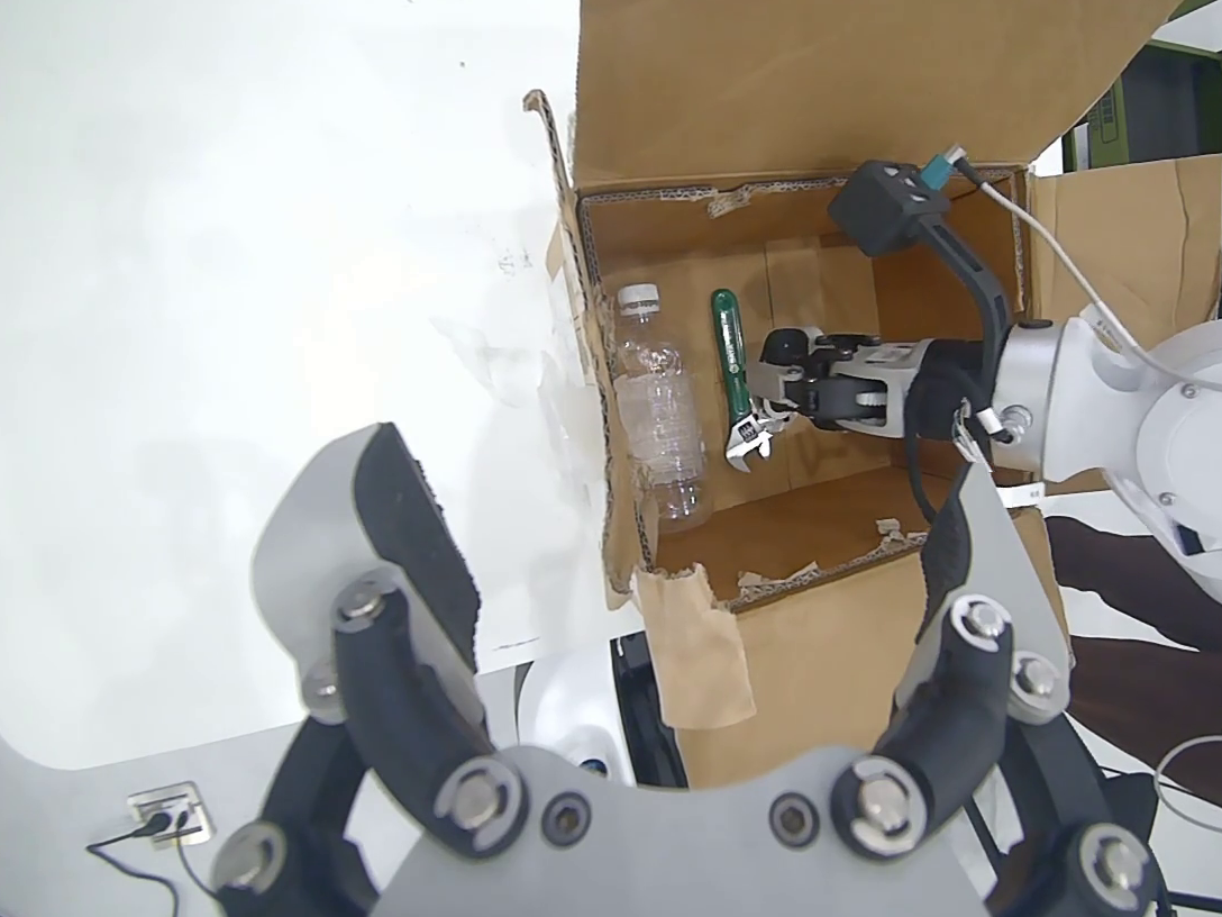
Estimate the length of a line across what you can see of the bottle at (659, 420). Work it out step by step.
Actual size ≈ 18.7 cm
Endpoints: (631, 286), (683, 528)
Size in the image = √((683 − 631)² + (528 − 286)²) = 248 px
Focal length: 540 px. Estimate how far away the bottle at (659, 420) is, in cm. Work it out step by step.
Depth = focal length × actual size ÷ size in the image = 540 × 18.7 ÷ 248 = 40.7 cm
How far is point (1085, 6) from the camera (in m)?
0.225
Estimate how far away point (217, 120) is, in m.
0.325
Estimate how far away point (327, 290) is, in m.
0.361
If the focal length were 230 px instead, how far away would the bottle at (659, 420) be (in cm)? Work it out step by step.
Depth = focal length × actual size ÷ size in the image = 230 × 18.7 ÷ 248 = 17.3 cm
